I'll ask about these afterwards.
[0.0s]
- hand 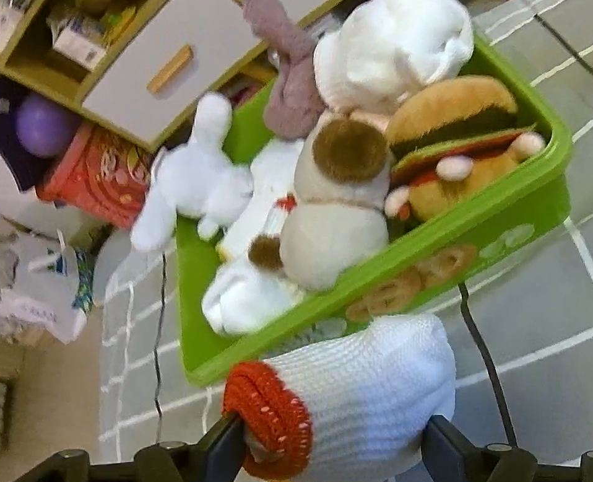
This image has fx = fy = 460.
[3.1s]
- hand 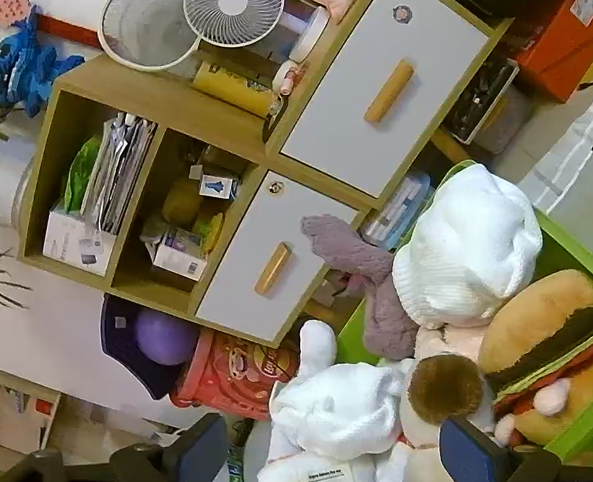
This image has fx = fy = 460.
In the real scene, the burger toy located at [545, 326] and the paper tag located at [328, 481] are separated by 170 mm, point to point.
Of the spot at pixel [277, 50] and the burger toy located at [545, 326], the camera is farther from the spot at pixel [277, 50].
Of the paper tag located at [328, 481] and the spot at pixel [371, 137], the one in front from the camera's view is the paper tag located at [328, 481].
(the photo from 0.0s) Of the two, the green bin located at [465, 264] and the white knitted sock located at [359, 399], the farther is the green bin.
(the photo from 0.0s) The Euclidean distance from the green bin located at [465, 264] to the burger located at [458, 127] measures 74 mm.
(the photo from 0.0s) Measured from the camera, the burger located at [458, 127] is 193 mm away.
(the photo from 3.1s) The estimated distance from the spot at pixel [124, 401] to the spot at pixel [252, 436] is 475 mm.
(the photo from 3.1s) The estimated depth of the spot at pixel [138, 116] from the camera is 726 mm.
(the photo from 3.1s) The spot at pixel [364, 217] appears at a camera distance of 877 mm.
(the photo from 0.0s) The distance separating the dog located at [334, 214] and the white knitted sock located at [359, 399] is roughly 109 mm.
